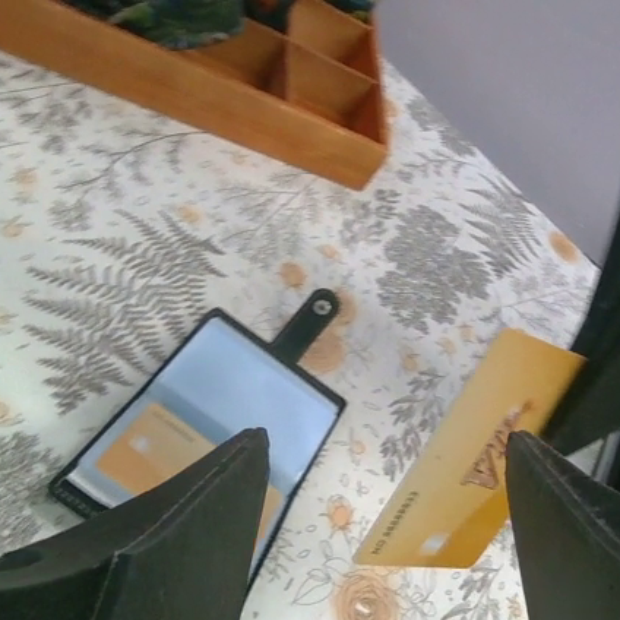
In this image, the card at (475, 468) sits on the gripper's right.
